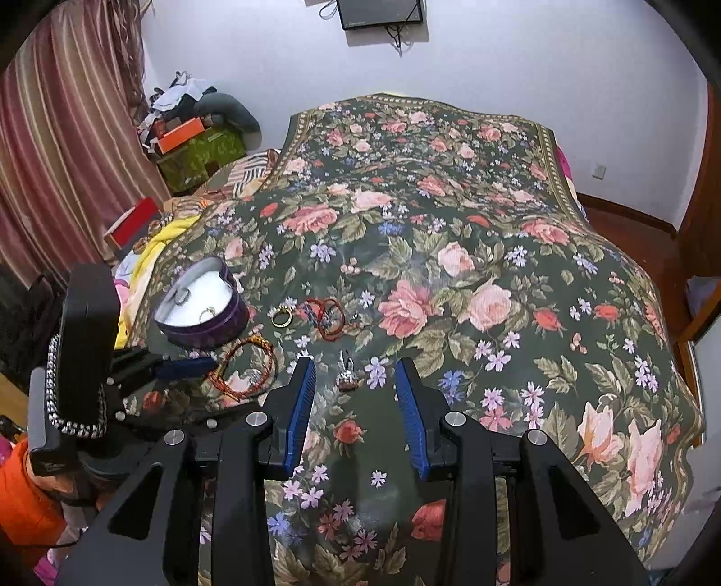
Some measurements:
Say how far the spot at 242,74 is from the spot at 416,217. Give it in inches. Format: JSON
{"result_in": 70.0}
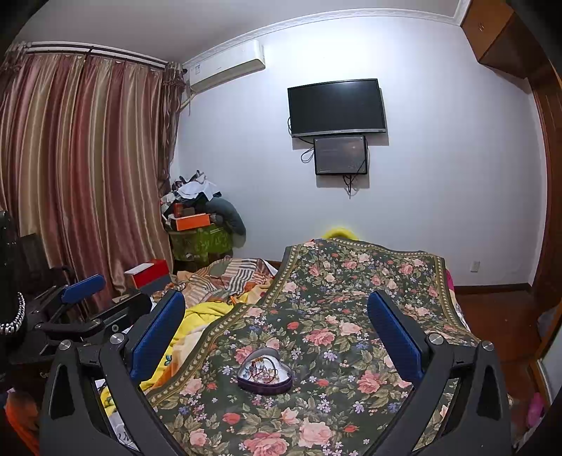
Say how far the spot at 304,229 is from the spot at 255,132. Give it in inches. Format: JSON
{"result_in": 38.0}
